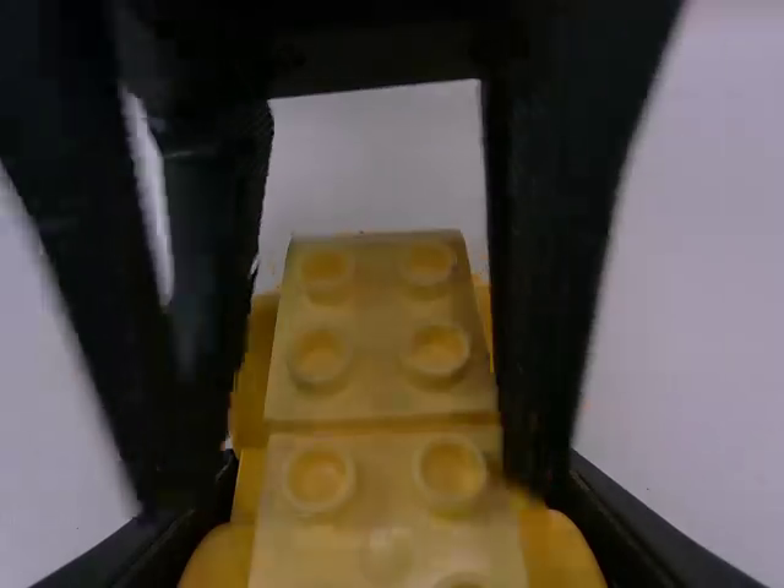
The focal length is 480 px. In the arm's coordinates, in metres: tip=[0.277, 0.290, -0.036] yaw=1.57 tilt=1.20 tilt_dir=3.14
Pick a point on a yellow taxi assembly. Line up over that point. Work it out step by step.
Yellow taxi assembly: pixel (381, 369)
Going straight down, the gripper lands at: (396, 475)
Gap right in the image ~ -0.001 m
Gap up in the image ~ 0.000 m
Image right, in the arm's axes = (cos(yaw), sin(yaw)) = (cos(1.57), sin(1.57)) = (0.001, 1.000)
Image up, in the arm's axes = (-sin(yaw), cos(yaw)) = (-1.000, 0.001)
Move = gap right * image right + gap up * image up = -0.001 * (0.001, 1.000) + 0.000 * (-1.000, 0.001) = (0.000, -0.001) m
Target = tip + move = (0.277, 0.290) + (0.000, -0.001) = (0.277, 0.289) m
Length of the move = sqrt(0.000**2 + (-0.001)**2) = 0.001 m
Lined up already (within 0.02 m)? 0.001 < 0.02, so yes
